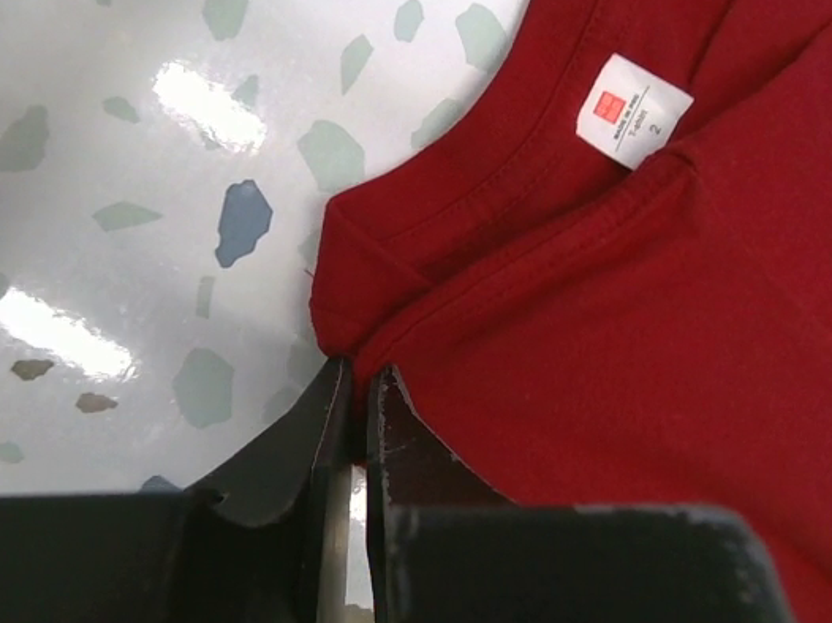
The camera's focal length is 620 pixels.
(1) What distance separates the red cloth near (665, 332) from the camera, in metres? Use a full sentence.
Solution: Along the camera's viewing axis, the red cloth near (665, 332) is 0.167 m out.
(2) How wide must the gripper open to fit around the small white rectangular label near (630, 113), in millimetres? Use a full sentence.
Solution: To grasp the small white rectangular label near (630, 113), the gripper must open about 25 mm.
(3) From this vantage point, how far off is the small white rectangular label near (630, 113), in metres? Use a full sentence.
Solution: Seen from the camera, the small white rectangular label near (630, 113) lies at a depth of 0.165 m.
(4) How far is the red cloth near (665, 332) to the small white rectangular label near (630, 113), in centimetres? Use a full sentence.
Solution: The Euclidean distance from the red cloth near (665, 332) to the small white rectangular label near (630, 113) measures 6.0 cm.
